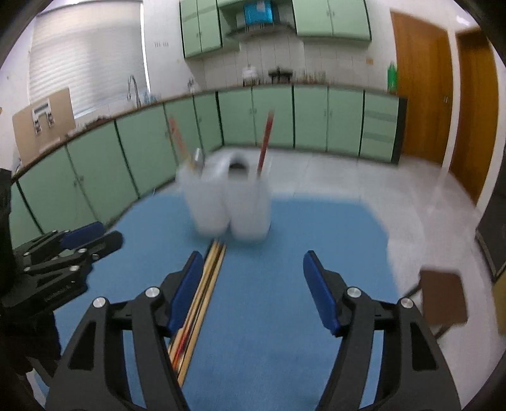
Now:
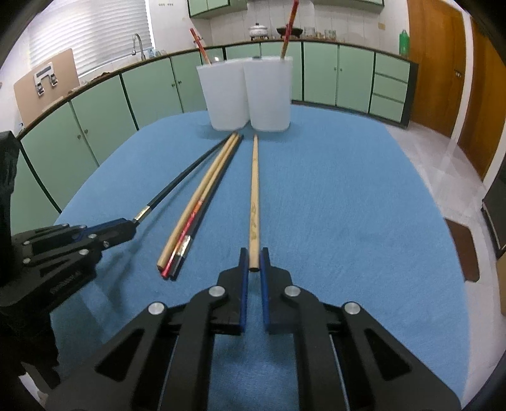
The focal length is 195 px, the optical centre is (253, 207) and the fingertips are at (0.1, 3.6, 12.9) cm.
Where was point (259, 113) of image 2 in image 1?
[239, 224]
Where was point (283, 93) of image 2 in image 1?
[260, 207]
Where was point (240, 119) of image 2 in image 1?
[222, 224]
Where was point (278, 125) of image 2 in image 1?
[258, 234]
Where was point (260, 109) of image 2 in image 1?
[240, 221]
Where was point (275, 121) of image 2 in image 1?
[254, 231]
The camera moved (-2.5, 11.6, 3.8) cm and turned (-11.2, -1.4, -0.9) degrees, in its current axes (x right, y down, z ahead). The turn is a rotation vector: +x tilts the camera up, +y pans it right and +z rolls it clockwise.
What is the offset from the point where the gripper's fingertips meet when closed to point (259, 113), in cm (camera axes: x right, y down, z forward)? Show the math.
In image 1: (239, 224)
Lens distortion: too large to triangulate
Depth by eye ~ 28.5 cm
Right of the camera ~ 1.0 cm
Down from the camera ~ -14.9 cm
From the fingertips = (right, down, depth) - fingertips = (1.0, -14.9, 28.5) - (0.1, 3.6, 12.9) = (0.9, -18.5, 15.6) cm
Between the fingers? no
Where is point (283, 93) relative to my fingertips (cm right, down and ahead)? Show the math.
In image 1: (260, 207)
Lens distortion: too large to triangulate
Depth by eye ~ 25.3 cm
Right of the camera ~ 4.5 cm
Down from the camera ~ -17.0 cm
From the fingertips = (right, down, depth) - fingertips = (4.5, -17.0, 25.3) - (0.1, 3.6, 12.9) = (4.4, -20.6, 12.4) cm
Between the fingers? no
